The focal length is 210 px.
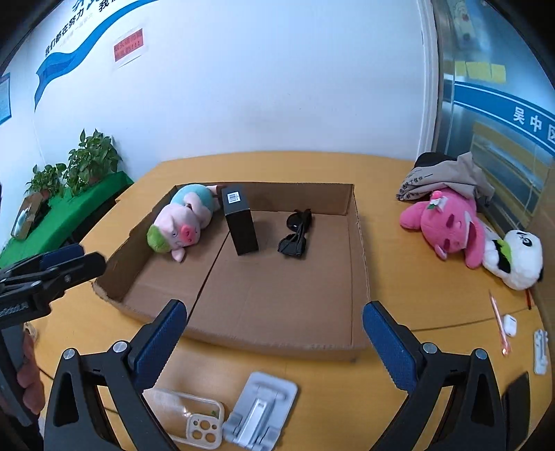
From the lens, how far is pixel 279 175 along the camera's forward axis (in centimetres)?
68.4

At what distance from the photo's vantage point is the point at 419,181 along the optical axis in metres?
0.451

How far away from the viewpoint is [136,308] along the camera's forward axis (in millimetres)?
316

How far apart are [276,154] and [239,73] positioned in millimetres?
400

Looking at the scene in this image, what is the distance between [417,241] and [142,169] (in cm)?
134.5

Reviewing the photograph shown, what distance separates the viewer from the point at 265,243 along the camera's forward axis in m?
0.426

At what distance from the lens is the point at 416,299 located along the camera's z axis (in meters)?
0.296

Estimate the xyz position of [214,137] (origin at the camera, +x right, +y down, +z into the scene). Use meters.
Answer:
(-0.278, -0.471, 0.879)

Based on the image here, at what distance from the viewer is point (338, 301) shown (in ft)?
1.022

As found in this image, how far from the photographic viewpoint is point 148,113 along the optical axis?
2.621 feet

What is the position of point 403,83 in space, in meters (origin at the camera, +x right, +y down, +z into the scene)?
(0.522, -0.633, 0.563)

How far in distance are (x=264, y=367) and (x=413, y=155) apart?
3.290ft

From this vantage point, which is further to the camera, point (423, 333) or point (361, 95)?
point (361, 95)

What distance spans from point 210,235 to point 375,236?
1.192ft

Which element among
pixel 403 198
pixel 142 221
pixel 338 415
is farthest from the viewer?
pixel 403 198

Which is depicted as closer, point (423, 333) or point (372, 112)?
point (423, 333)

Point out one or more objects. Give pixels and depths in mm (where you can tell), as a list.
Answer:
- panda plush [517,260]
- phone case [198,420]
- upright black box [239,220]: 356 mm
- grey phone stand [260,413]: 185 mm
- shallow cardboard box [357,243]
- pink pig plush [180,222]: 378 mm

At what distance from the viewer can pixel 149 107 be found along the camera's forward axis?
2.547 feet
